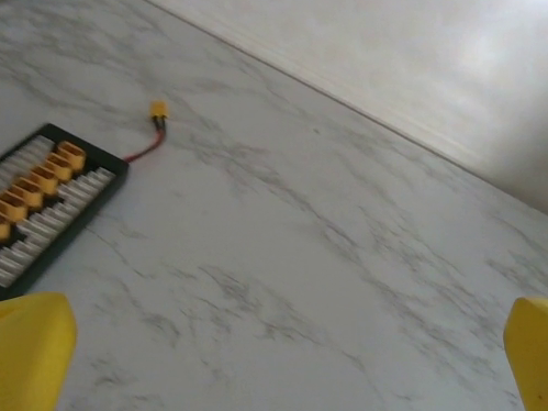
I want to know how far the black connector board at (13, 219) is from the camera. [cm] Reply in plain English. From the lens, the black connector board at (13, 219) is about 24.8cm away.
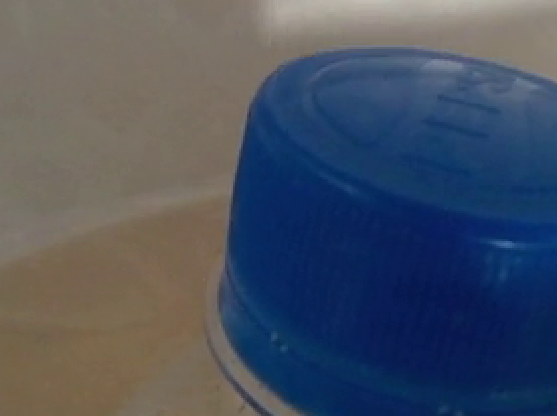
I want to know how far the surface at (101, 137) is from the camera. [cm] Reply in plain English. From the lens, the surface at (101, 137) is about 26.3cm away.
